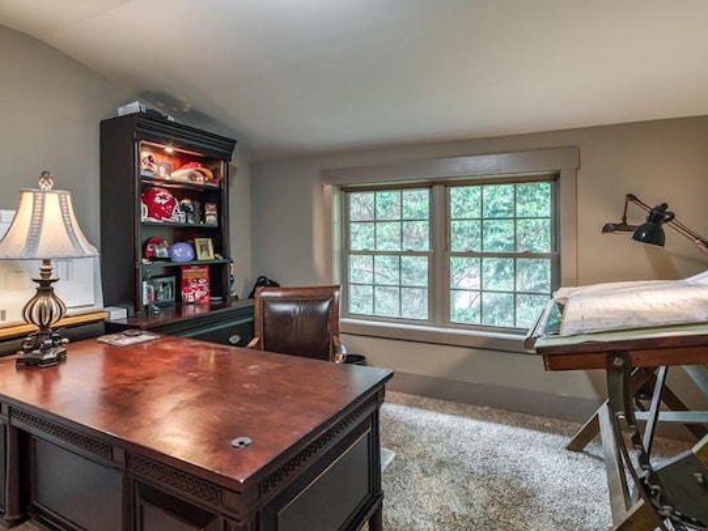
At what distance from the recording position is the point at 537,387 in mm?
2784

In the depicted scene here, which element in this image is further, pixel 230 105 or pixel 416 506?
pixel 230 105

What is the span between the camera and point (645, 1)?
162 cm

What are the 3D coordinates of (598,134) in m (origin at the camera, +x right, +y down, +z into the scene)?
(1.59, -0.85, 2.52)

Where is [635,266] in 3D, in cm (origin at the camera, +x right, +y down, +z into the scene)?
(179, 0, 247)

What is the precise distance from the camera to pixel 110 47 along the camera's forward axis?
8.41 ft

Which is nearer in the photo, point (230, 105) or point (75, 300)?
point (75, 300)

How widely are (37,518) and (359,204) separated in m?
2.83

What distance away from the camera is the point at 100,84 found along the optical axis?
2.91m

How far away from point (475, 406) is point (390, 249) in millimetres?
1428

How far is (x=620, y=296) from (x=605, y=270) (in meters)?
1.18

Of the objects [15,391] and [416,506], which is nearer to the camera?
[15,391]

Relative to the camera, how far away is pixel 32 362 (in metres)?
1.70

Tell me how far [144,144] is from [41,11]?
2.88ft

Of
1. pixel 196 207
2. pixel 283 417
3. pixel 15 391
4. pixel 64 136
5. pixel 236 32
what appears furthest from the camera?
pixel 196 207

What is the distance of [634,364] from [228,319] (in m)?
2.61

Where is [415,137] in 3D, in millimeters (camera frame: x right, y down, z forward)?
(473, -972, 3030)

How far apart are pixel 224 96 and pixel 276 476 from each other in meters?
2.66

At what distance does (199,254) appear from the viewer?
3.31 m

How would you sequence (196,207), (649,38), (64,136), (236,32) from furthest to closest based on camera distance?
(196,207)
(64,136)
(236,32)
(649,38)

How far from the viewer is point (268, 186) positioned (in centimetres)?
384

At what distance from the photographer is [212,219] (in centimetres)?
339

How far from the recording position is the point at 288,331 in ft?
8.04
